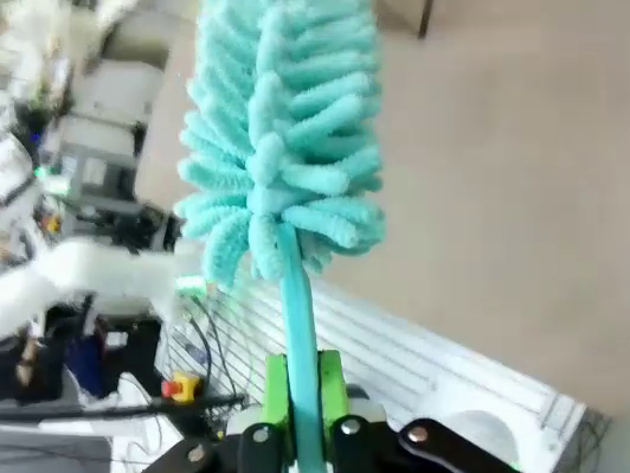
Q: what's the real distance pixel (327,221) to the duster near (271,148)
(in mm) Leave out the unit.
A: 26
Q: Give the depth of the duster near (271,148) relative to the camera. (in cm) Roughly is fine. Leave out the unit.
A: 12
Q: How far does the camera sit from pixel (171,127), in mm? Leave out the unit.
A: 1074
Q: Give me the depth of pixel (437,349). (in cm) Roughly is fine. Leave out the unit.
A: 54
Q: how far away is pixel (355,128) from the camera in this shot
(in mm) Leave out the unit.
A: 134
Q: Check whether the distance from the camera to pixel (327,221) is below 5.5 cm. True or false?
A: False.
